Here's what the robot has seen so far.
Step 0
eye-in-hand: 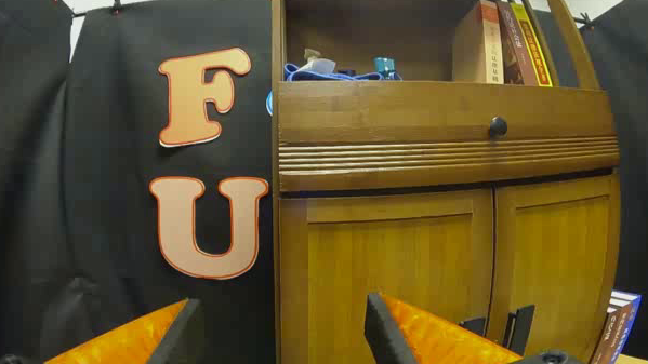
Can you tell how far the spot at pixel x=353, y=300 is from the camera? About 41.5 centimetres.
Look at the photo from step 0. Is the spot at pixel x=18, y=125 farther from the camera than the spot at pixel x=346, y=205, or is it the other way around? the spot at pixel x=18, y=125
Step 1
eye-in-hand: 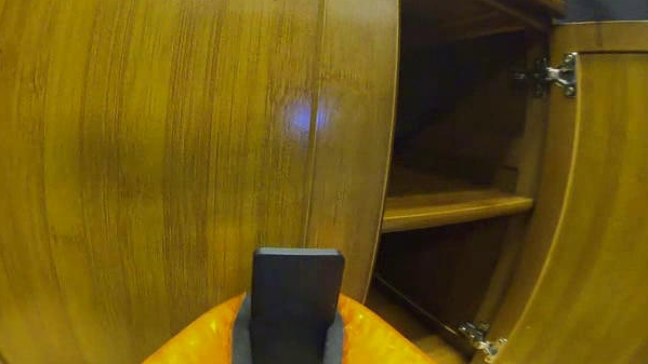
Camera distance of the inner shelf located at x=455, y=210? 27.5 centimetres from the camera.
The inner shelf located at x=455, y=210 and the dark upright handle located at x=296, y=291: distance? It comes to 19.9 centimetres.
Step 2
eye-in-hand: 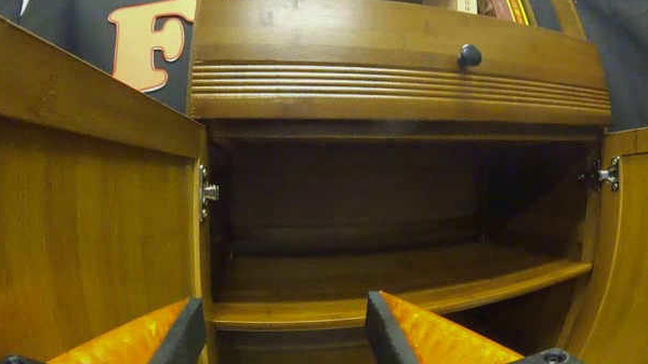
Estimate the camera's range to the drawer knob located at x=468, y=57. It's 33.3 centimetres away.
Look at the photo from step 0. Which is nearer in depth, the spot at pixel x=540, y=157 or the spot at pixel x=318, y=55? The spot at pixel x=540, y=157.
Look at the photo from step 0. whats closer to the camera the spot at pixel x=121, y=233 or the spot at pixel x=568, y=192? The spot at pixel x=568, y=192 is nearer the lens.
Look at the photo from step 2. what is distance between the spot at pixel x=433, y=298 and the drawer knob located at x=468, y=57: approx 31.1 centimetres
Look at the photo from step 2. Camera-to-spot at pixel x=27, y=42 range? 7.4 centimetres from the camera.
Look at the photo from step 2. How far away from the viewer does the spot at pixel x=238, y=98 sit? The camera is 30.9 centimetres from the spot at pixel x=238, y=98.
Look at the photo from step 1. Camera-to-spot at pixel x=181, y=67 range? Roughly 12.4 centimetres from the viewpoint.
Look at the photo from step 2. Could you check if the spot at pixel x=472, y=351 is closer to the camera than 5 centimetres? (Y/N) N
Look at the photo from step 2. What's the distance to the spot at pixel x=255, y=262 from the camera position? About 57.8 centimetres from the camera.
